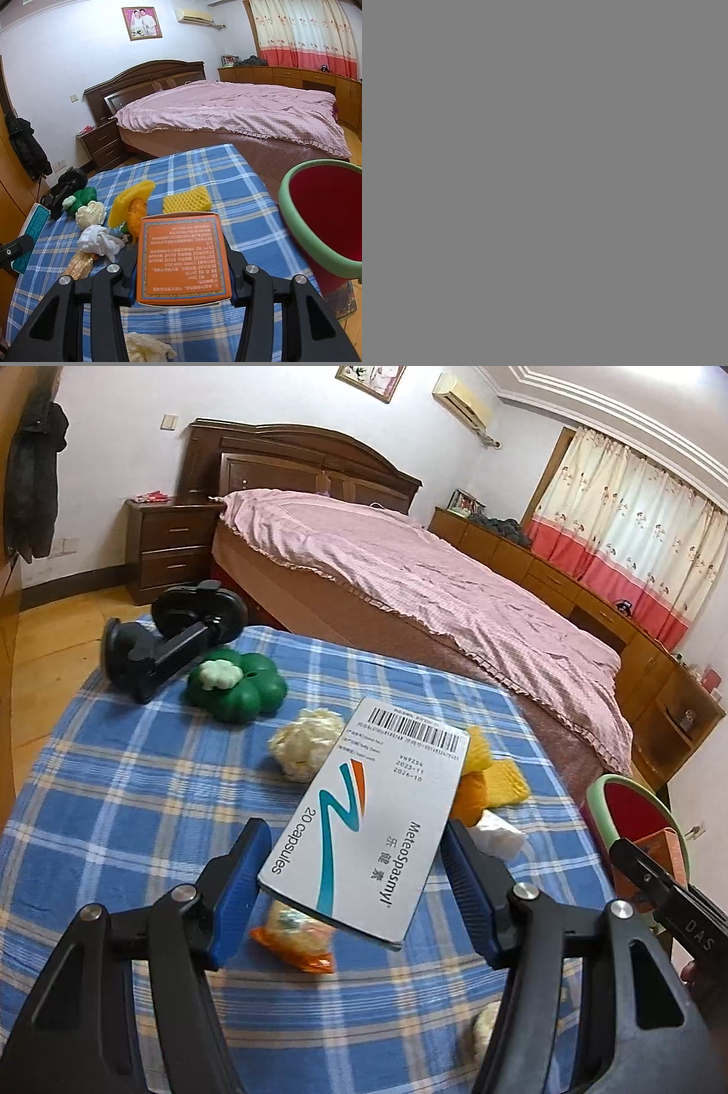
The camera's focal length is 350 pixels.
Which one is more distant from the lens: the green flower-shaped toy near (238, 686) or the orange snack wrapper near (296, 934)?
Answer:
The green flower-shaped toy.
i need the depth for pixel (425, 578)
In cm, please.
Answer:
129 cm.
Estimate the camera's range to the white medicine box near (364, 815). In cm, please.
Answer:
11 cm.
What depth would a depth sensor at the camera report for the bench near (101, 803)? In cm, please.
Answer:
19 cm.
Does pixel (595, 828) appear closer to the camera than pixel (595, 884) in this picture?
Answer:
No.
How far from the camera would you say pixel (210, 740) is? In cm, please.
Answer:
27 cm.
What's the camera depth reading for pixel (548, 653)? In cm, please.
Answer:
101 cm.
I want to know how far pixel (503, 768) is from the camera. In cm, please.
Answer:
35 cm.
